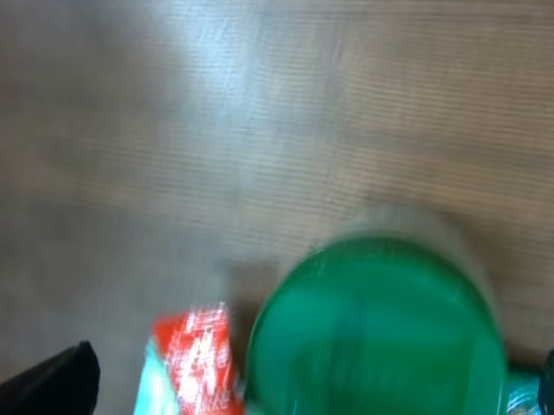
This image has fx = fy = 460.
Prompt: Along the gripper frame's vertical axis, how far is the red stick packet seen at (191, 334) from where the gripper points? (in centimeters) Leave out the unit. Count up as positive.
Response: -5.9

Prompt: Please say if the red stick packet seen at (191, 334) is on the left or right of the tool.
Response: left

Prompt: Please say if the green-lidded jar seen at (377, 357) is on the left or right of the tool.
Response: right

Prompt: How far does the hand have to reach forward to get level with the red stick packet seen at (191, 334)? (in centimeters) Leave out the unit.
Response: 7.9

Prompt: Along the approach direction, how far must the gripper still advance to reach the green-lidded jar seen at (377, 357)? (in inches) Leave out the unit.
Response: 0.6

